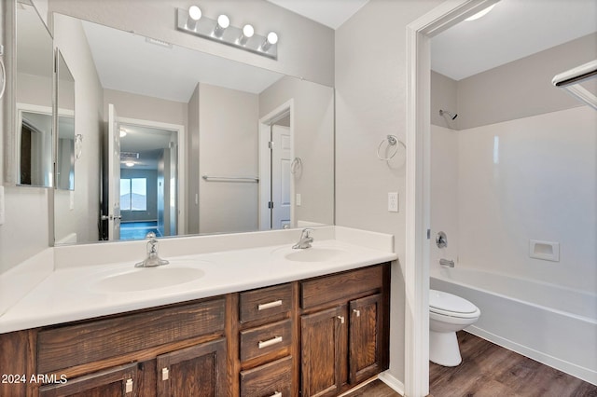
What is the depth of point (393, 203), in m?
1.606
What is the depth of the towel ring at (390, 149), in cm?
160.3
